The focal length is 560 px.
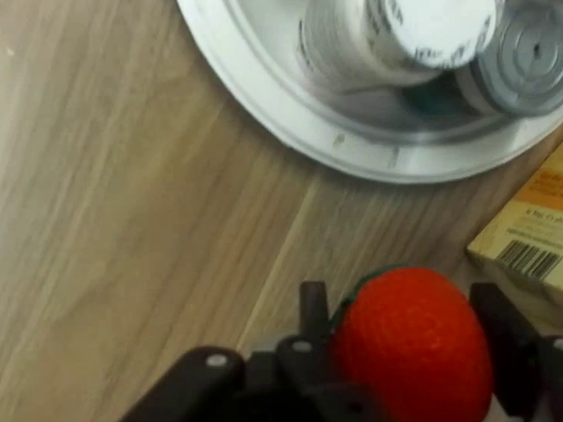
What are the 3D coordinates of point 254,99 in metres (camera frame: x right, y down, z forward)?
(-0.010, -0.043, 0.220)

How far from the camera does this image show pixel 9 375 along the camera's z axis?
0.235 meters

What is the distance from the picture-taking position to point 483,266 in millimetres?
269

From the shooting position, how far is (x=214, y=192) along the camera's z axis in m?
0.243

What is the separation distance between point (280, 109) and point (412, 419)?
13.1 centimetres

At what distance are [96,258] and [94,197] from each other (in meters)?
0.025

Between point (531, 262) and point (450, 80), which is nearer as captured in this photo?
point (450, 80)

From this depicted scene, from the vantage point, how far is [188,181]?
0.784 feet

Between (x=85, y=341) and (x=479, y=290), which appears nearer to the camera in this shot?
(x=479, y=290)

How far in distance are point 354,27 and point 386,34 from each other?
0.018 m

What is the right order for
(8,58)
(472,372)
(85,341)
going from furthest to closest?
(85,341) → (8,58) → (472,372)

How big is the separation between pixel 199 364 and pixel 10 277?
0.147m

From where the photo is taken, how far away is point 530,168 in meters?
0.280

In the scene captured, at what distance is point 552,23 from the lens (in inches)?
7.55

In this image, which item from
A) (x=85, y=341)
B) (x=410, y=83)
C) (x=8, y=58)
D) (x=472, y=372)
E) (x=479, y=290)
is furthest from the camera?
(x=85, y=341)

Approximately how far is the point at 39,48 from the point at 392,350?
172mm

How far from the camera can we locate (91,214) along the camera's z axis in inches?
9.13

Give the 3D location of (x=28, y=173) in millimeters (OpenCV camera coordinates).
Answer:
(-99, -14, 224)

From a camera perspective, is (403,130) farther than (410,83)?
Yes

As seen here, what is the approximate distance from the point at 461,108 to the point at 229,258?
0.116 meters

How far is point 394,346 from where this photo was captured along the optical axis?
0.135m

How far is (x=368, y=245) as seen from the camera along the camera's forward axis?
265 millimetres

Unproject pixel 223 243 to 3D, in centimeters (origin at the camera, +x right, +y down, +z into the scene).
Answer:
(-2.6, 1.4, 24.7)
